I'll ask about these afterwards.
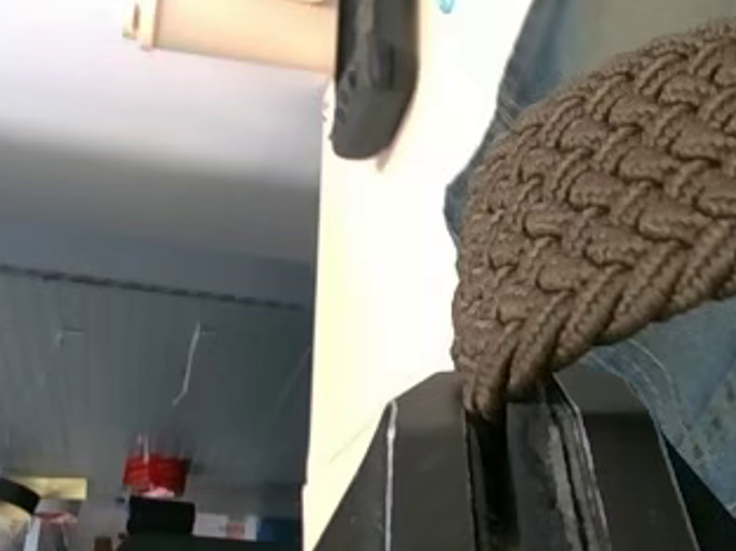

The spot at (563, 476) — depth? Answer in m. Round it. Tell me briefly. 0.07 m, roughly.
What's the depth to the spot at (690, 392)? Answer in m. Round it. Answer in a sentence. It's 0.24 m away.
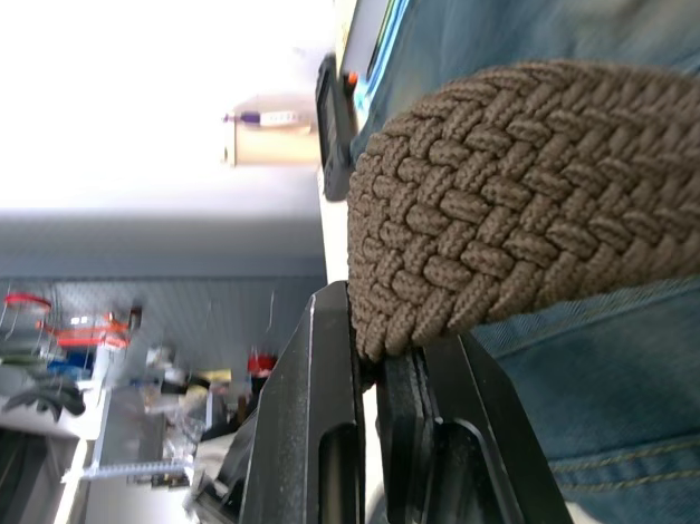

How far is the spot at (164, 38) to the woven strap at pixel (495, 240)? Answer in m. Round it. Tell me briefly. Approximately 0.70 m.
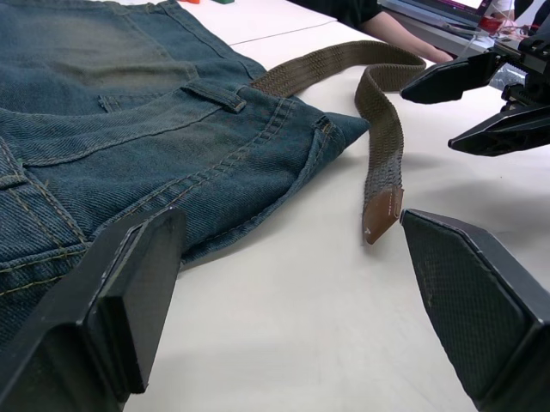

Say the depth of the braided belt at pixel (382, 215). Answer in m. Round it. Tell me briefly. Close to 0.19 m.
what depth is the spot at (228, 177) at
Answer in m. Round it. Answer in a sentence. I'd say 0.19 m.
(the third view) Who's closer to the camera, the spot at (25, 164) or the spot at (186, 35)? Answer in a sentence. That's the spot at (25, 164).
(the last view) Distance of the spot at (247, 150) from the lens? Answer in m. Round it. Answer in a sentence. It's 0.22 m away.
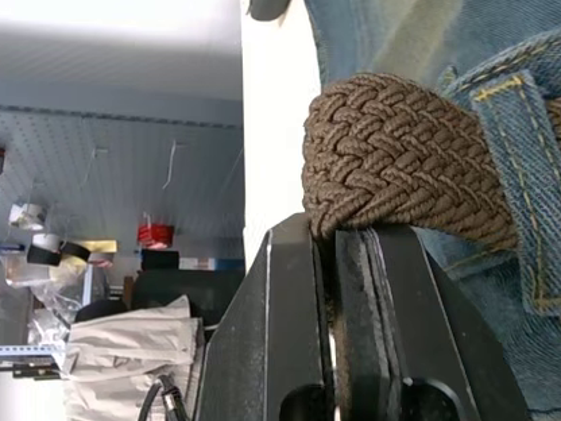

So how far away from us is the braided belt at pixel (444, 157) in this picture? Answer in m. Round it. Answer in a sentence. It's about 0.09 m away.
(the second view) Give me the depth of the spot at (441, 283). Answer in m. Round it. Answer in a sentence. I'd estimate 0.06 m.
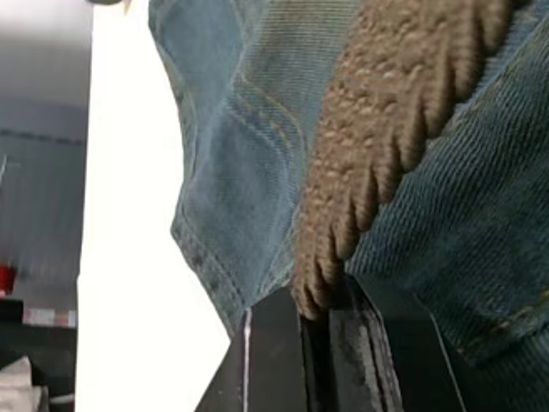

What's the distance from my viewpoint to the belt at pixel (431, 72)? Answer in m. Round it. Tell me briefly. Looks like 0.06 m.
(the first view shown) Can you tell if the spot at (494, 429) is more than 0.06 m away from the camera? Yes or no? Yes.
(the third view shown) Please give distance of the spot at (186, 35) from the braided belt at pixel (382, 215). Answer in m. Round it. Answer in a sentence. I'd say 0.31 m.
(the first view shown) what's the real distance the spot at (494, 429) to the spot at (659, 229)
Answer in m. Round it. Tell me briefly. 0.02 m or so.
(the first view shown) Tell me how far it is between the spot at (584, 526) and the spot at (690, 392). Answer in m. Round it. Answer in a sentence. I get 0.19 m.
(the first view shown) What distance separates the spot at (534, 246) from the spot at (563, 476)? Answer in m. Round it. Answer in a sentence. They're about 0.02 m apart.
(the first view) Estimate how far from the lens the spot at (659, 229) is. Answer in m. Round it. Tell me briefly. About 0.07 m.
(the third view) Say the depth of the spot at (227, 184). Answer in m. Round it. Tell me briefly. About 0.18 m from the camera.
